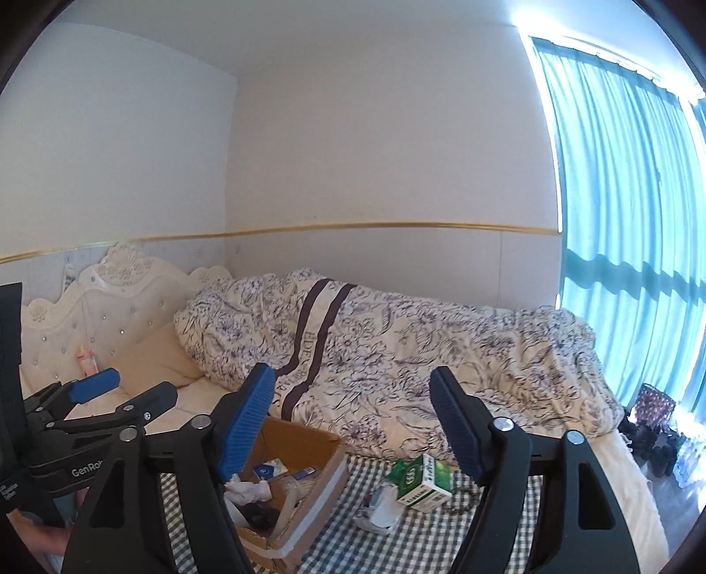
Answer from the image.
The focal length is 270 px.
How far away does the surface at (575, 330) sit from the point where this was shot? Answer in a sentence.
The camera sees the surface at (575, 330) at a depth of 71.2 cm.

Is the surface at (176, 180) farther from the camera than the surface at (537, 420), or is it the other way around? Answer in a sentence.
Measured from the camera, the farther of the surface at (176, 180) and the surface at (537, 420) is the surface at (176, 180).

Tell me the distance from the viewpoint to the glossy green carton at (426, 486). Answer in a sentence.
The glossy green carton at (426, 486) appears at a camera distance of 39.4 cm.

